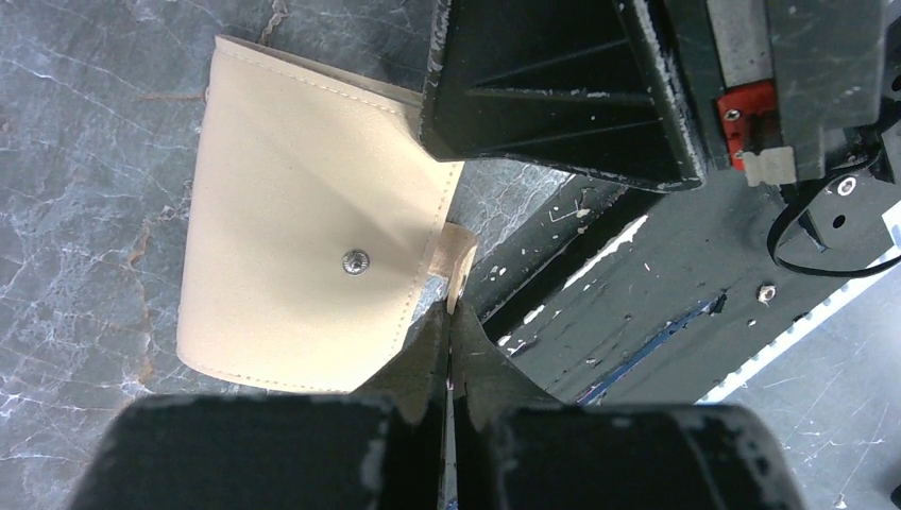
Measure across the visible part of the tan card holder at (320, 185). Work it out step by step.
Actual size ≈ 7.5 cm
Edges: (192, 203), (437, 245)
Apparent size = √((437 - 192)² + (245 - 203)²) = 249 px
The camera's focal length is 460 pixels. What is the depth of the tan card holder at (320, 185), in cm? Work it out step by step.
Distance = focal length · actual size / apparent size = 460 · 7.5 / 249 = 13.9 cm
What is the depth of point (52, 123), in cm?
13.2
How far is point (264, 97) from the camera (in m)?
0.13
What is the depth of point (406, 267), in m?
0.15
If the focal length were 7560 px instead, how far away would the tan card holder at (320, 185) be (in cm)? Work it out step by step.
Distance = focal length · actual size / apparent size = 7560 · 7.5 / 249 = 227.7 cm
